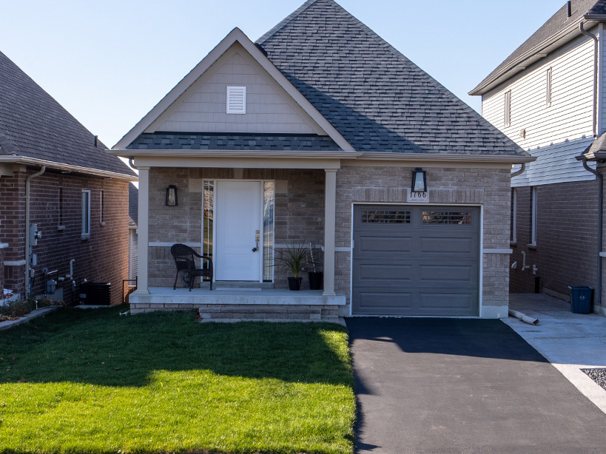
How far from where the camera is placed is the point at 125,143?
1375 cm

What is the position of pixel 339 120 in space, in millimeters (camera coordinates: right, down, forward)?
(806, -2322, 14718)

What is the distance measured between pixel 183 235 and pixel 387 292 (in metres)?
4.61

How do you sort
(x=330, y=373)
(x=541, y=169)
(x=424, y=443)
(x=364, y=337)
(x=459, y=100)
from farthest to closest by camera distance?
(x=541, y=169) → (x=459, y=100) → (x=364, y=337) → (x=330, y=373) → (x=424, y=443)

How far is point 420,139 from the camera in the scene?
14375mm

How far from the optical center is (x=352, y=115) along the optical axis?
14871 mm

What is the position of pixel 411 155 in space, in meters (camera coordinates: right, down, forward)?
(2.24, -1.47, 13.93)

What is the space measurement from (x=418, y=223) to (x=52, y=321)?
797 cm

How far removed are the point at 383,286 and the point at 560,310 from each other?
424 cm

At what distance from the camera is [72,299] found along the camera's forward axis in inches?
738

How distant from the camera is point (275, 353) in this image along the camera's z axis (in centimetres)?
1093

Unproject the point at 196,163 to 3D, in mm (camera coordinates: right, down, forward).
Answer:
(-2152, -1303, 13930)

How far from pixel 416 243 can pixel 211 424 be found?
797 cm

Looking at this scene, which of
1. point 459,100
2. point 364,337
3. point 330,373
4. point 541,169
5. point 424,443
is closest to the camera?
point 424,443

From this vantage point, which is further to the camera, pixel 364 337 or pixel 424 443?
pixel 364 337

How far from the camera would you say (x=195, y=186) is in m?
15.1

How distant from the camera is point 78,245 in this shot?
19631mm

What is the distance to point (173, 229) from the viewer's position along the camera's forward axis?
1508 cm

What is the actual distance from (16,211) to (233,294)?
17.5ft

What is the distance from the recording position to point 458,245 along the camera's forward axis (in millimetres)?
14510

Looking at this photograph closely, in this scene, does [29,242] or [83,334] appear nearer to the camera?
[83,334]

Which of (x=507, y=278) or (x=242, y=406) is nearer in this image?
(x=242, y=406)

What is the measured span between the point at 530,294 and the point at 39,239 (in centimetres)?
1272
